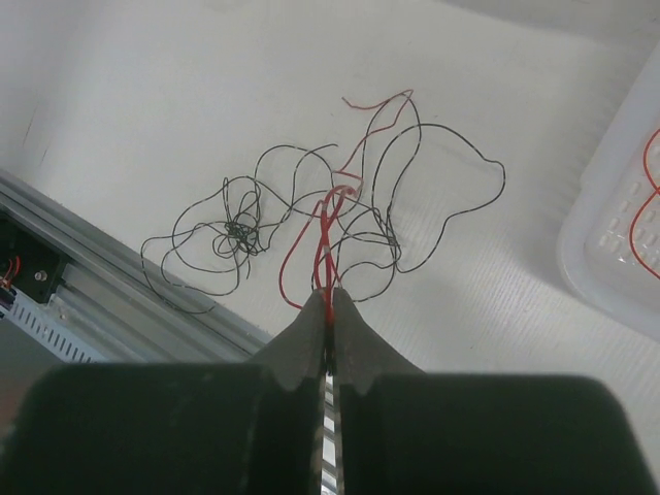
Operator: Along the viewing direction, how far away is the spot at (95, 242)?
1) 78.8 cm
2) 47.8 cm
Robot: 2) 47.8 cm
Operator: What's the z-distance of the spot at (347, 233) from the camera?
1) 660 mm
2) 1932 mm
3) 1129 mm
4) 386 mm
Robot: 4) 386 mm
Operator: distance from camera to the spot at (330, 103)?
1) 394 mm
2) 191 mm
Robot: 1) 394 mm
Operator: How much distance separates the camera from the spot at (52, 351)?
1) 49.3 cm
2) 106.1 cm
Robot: 1) 49.3 cm
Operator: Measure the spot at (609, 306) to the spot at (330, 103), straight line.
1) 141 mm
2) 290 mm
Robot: 2) 290 mm
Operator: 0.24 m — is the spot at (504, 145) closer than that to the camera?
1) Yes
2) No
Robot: 2) No
